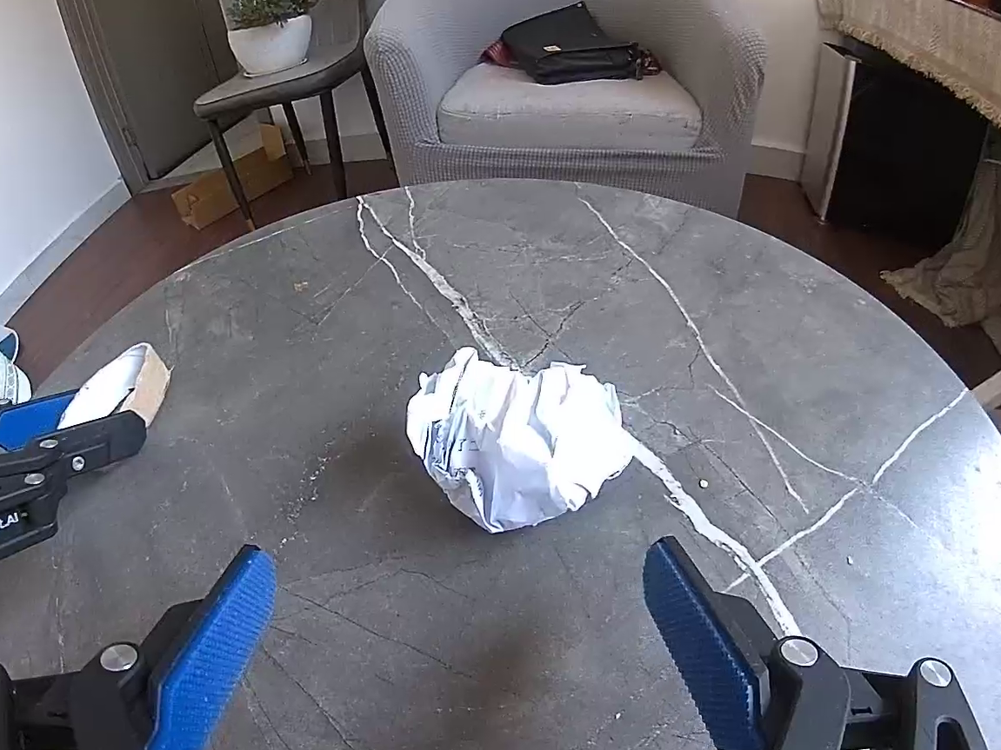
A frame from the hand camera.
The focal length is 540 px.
1. the paper near column 518, row 449, width
[1] 2.7 cm
[2] 5.1 cm
2
